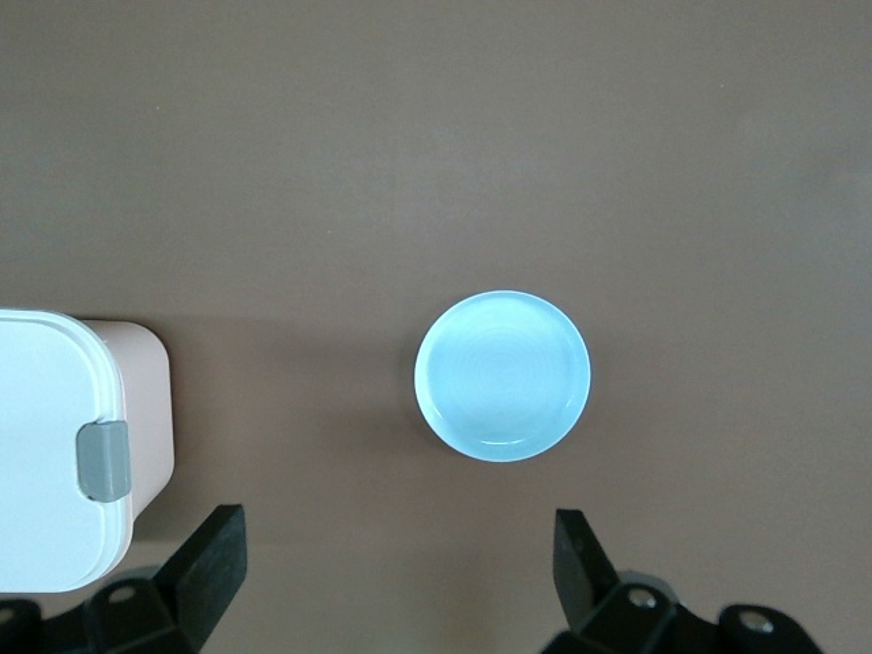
1. How far is the blue plate located at (504, 361) from where the fingertips are?
413 millimetres.
